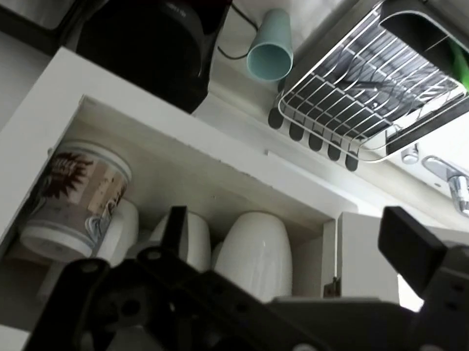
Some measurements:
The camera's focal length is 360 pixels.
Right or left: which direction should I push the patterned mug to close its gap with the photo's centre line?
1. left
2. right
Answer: 2
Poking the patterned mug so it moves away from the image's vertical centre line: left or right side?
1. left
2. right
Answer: 2
